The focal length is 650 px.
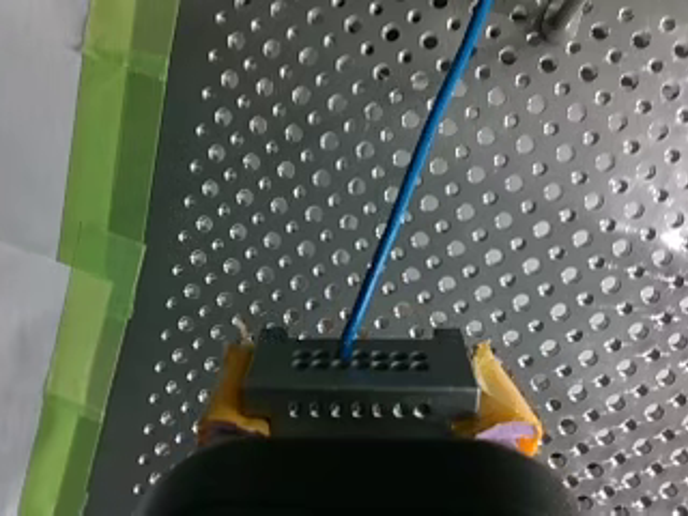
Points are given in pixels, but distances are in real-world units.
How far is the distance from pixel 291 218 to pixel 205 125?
0.069 metres

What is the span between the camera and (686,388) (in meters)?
0.335

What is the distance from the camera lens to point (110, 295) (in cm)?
38.0

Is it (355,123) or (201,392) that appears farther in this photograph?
(201,392)

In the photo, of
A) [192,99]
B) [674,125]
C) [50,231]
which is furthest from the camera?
[50,231]

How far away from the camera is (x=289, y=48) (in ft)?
1.131

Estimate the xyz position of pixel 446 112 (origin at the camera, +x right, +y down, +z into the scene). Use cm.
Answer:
(5.3, -7.5, 33.7)

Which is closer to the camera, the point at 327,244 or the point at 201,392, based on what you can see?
the point at 327,244

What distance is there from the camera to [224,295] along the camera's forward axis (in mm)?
370

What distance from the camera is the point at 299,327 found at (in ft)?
1.196

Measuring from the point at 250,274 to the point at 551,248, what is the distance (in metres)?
0.164

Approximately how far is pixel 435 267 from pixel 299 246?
0.075 metres

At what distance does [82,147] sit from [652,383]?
0.337 m

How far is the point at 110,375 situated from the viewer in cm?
38.7

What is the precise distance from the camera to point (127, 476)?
39.5 centimetres

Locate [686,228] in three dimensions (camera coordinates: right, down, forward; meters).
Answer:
(0.172, -0.015, 0.325)

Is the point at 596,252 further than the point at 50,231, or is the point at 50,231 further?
the point at 50,231

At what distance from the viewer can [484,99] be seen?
0.332 metres

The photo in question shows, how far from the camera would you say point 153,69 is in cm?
35.8

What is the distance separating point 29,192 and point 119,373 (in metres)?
0.117

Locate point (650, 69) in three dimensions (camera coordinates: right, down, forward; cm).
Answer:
(15.0, -9.2, 31.9)

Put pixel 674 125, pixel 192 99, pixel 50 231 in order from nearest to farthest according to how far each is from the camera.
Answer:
pixel 674 125, pixel 192 99, pixel 50 231

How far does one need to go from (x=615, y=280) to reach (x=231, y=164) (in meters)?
0.214
